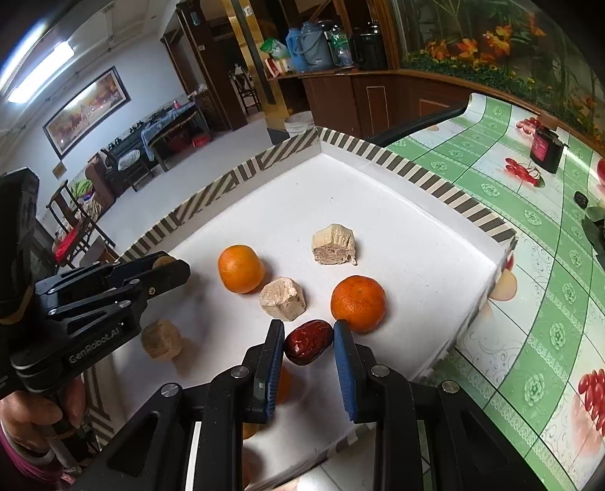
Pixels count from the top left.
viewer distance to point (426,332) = 12.6 cm.
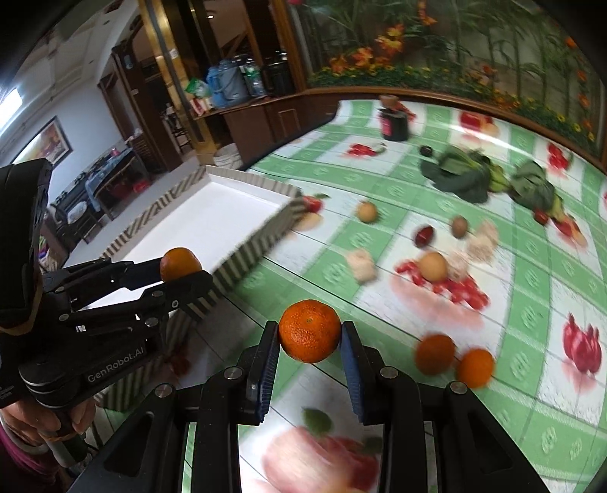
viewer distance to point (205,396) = 6.3 cm.
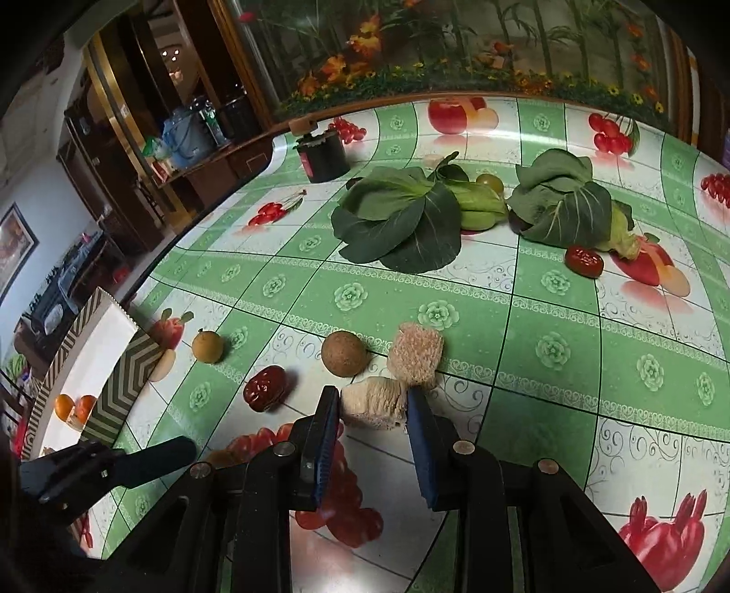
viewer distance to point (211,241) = 31.5 cm.
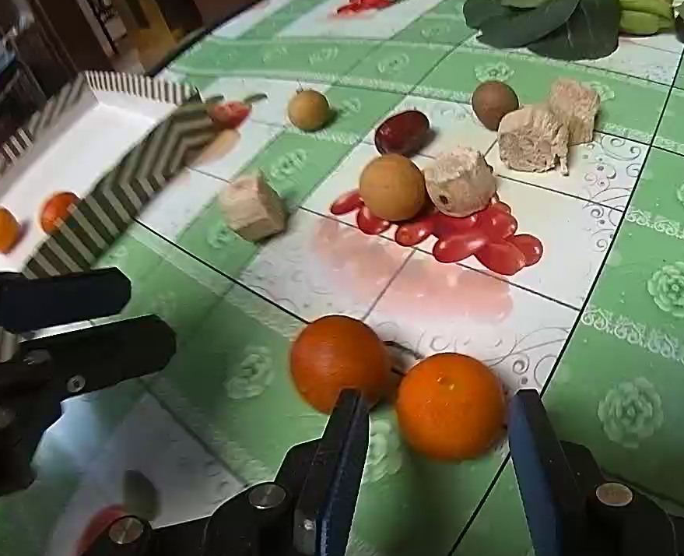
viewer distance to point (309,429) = 15.6 cm.
